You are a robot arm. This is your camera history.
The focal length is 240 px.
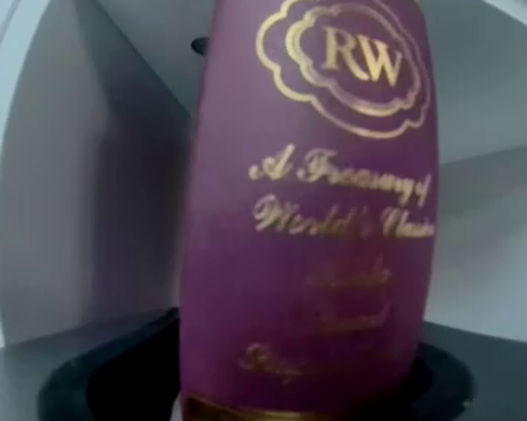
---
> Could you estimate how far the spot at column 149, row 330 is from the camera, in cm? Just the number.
9.2
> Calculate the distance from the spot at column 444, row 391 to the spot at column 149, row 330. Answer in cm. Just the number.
10.7
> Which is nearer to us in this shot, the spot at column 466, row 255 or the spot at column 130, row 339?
spot at column 130, row 339
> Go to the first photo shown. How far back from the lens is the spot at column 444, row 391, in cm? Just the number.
5.1
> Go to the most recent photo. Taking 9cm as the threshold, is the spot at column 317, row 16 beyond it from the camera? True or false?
False.
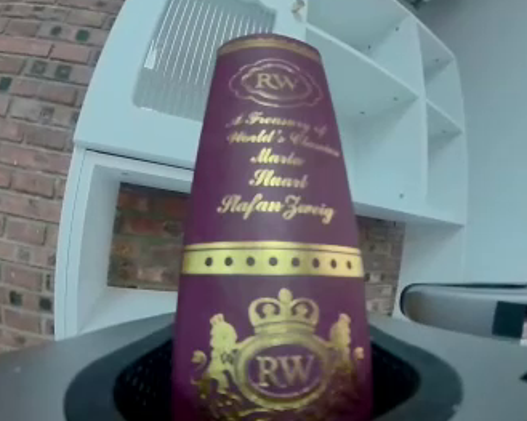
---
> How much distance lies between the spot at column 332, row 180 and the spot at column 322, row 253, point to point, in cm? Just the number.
2.7
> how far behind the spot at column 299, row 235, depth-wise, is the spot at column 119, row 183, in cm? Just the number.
40.7
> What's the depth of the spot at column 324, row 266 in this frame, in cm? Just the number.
6.6
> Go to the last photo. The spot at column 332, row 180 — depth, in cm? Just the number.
8.1
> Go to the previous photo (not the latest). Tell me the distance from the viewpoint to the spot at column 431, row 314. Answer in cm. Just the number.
22.3
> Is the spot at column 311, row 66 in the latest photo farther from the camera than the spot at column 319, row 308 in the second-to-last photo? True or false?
True.
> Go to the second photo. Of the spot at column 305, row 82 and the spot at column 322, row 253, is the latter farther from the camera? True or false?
False.
